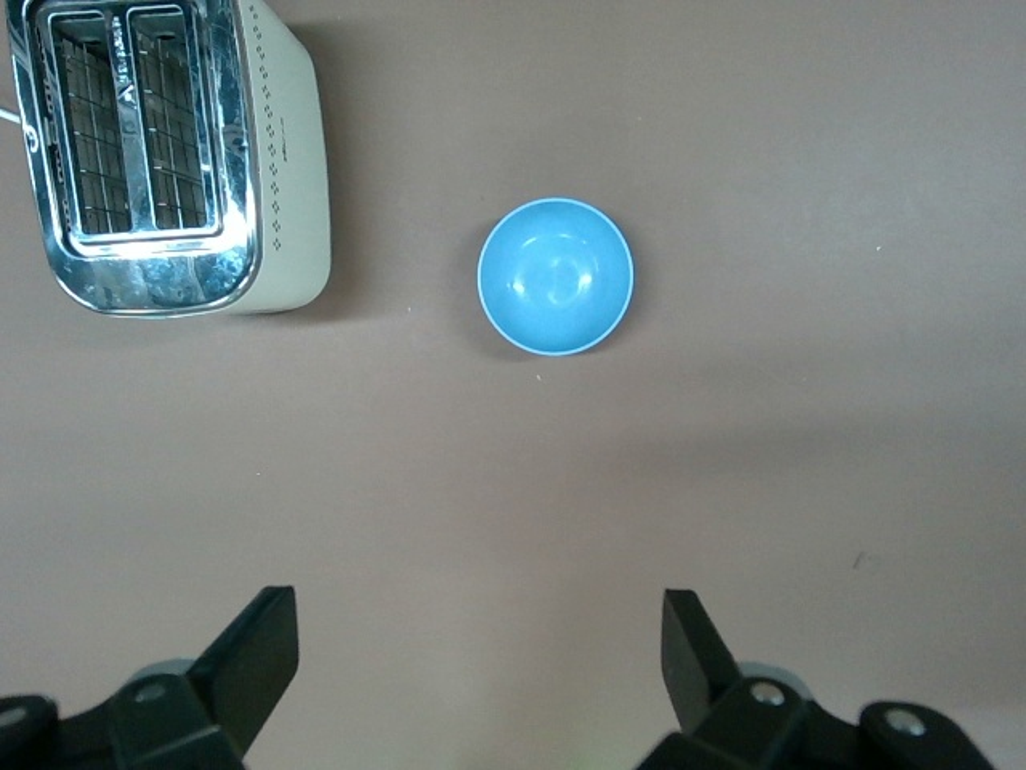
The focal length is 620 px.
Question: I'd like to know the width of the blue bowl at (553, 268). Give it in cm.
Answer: Just about 13.7 cm.

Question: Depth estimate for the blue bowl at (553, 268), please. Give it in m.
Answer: The blue bowl at (553, 268) sits about 0.569 m away.

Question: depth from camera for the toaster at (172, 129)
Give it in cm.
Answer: It's roughly 43.8 cm from the lens.

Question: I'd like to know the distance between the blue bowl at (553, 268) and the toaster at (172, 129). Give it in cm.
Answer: Looks like 31.7 cm.

